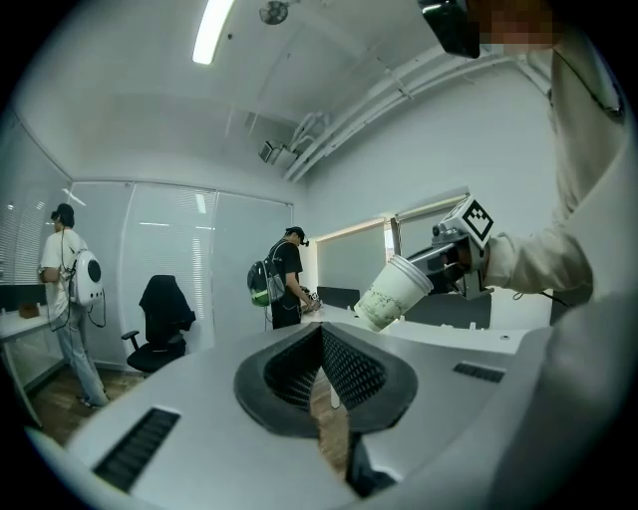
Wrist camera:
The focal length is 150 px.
### Estimate, in the real 3D scene, the distance from the cup at column 393, row 292 to the surface at column 270, row 264.
3.9 feet.

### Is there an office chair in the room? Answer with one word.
Yes

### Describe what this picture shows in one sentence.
A fisheye view from a gripper shows a bright white room where a person in the foreground holds out a device gripping a paper cup, while two people wearing backpacks stand at desks in the background.

### distance camera the cup at column 393, row 292
0.6 feet.

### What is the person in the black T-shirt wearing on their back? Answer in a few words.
A black and green backpack

